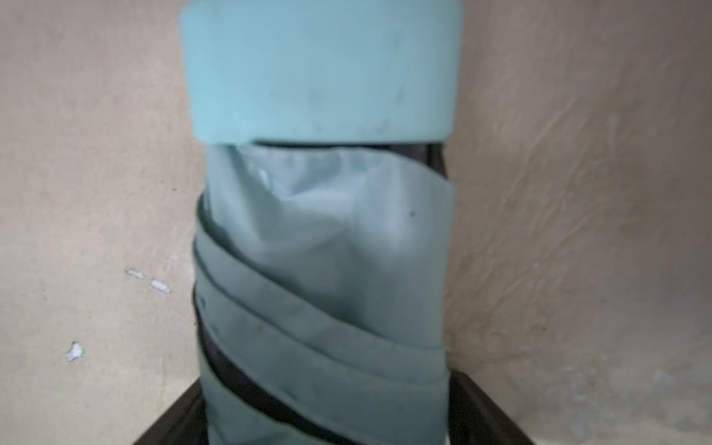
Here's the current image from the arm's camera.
camera depth of the surface at (56, 311) (mm)	102
farther from camera (the surface at (25, 295) vs the surface at (608, 190))	surface at (25, 295)
depth to the surface at (126, 144) (mm)	85
camera depth of the surface at (486, 180) (mm)	82
